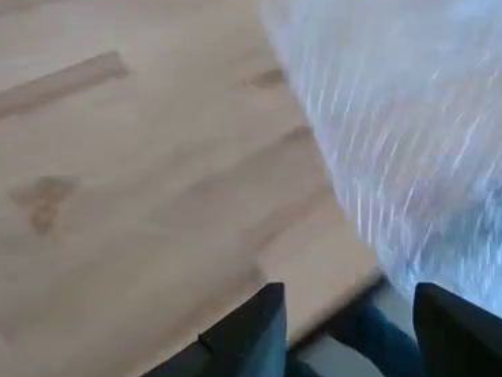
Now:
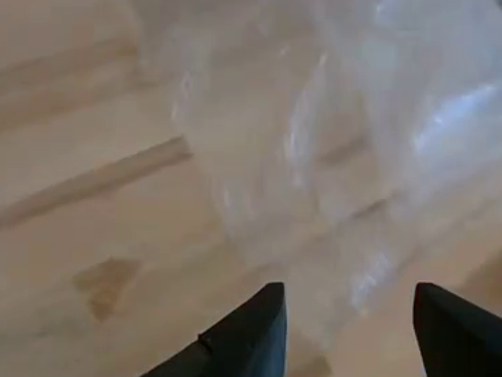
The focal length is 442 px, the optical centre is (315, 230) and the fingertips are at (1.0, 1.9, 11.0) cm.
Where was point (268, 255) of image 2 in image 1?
[203, 172]
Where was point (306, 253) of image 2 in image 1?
[240, 171]
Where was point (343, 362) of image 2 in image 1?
[276, 269]
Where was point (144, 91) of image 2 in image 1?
[68, 1]
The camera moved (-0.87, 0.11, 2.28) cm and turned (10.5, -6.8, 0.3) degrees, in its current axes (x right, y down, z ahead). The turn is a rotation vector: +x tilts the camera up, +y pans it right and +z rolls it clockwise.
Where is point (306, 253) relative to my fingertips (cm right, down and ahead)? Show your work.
Same point in image 1: (240, 171)
Lens distortion: small, but the point shifts too little to triangulate reliably
Depth ~ 27.7 cm
Right of the camera = (x - centre x) * depth / focal length = (306 - 315) * 27.7 / 442 = -0.6 cm
Down from the camera = (y - centre y) * depth / focal length = (253 - 230) * 27.7 / 442 = 1.4 cm
From the fingertips = (right, down, depth) - fingertips = (-0.6, 1.4, 27.7) - (1.0, 1.9, 11.0) = (-1.6, -0.5, 16.7) cm
Between the fingers? no
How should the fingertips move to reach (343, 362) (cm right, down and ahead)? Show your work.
Same point in image 1: (276, 269)
Lens distortion: small
With the camera's turn undone = (276, 269) rotated by (-10.5, 6.8, -0.3) degrees = (329, 353)
Parallax in x = 329 - 343 = -14 px
Pixels from centre = 329 - 315 = 14 px
Depth = (focal length * move right - pixels from centre * move ahead) / parallax = (442 * (-0.87) - 14 * 2.28) / (-14) = (-384.54 - 31.92) / (-14) = -416.46 / (-14) = 29.7 cm
Right of the camera = (x - centre x) * depth / focal length = (343 - 315) * 29.7 / 442 = 1.9 cm
Down from the camera = (y - centre y) * depth / focal length = (362 - 230) * 29.7 / 442 = 8.9 cm
From the fingertips = (right, down, depth) - fingertips = (1.9, 8.9, 29.7) - (1.0, 1.9, 11.0) = (0.9, 7.0, 18.7) cm
Between the fingers? no
